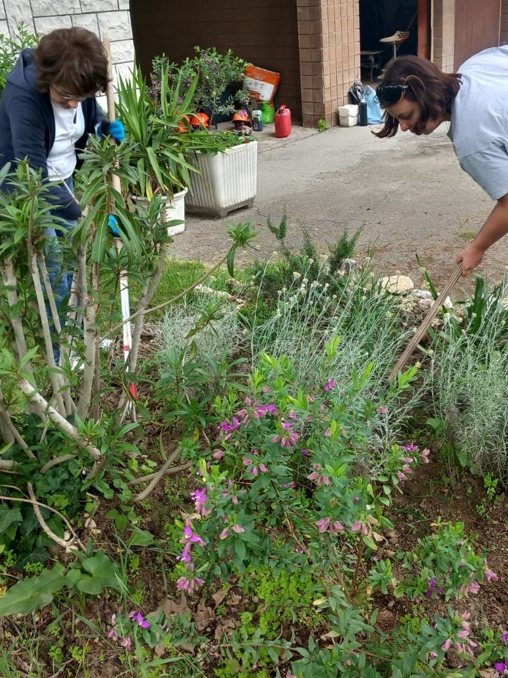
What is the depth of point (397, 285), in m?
4.051
